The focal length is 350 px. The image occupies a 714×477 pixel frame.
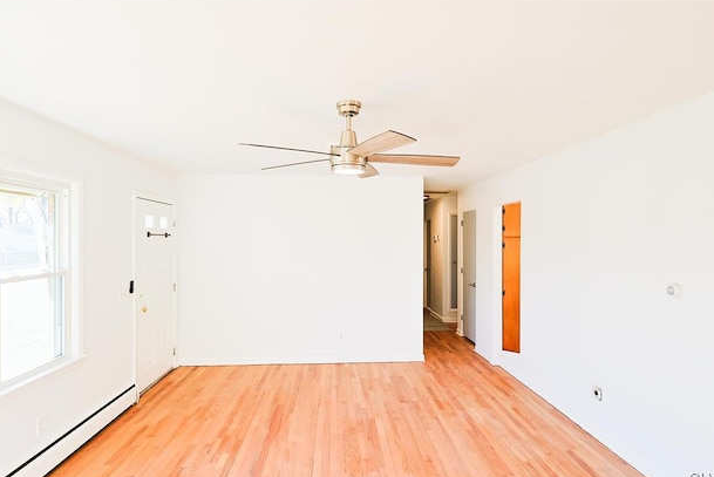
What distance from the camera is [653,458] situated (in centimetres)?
238

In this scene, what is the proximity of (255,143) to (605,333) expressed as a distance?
3291mm

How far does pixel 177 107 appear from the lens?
2257 millimetres

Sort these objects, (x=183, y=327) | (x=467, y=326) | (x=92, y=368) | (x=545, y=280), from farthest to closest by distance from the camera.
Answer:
1. (x=467, y=326)
2. (x=183, y=327)
3. (x=545, y=280)
4. (x=92, y=368)

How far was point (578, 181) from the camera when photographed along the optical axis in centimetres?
312

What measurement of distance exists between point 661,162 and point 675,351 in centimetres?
122

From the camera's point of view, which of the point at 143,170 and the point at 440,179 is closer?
the point at 143,170

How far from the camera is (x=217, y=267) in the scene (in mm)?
4674

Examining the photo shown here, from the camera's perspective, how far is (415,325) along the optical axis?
15.6 feet

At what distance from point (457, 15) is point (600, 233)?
93.3 inches

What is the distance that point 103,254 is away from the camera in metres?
3.13

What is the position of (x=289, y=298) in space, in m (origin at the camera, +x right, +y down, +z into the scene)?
(-0.91, 0.80, 4.73)

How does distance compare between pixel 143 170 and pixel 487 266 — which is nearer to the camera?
pixel 143 170

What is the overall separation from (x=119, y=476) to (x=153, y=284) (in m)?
2.08

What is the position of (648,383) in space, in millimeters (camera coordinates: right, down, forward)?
(1994, 995, 2421)

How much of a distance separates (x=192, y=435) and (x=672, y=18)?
3.90 m

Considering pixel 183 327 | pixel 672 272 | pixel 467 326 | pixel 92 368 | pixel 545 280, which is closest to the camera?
pixel 672 272

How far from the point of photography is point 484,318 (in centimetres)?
491

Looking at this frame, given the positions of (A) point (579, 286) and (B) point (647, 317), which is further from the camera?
(A) point (579, 286)

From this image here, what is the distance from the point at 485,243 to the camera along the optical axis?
4873 mm

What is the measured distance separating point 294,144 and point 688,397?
127 inches

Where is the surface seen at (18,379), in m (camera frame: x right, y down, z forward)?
(-2.21, 0.92, 2.28)

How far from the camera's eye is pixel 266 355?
15.4 feet
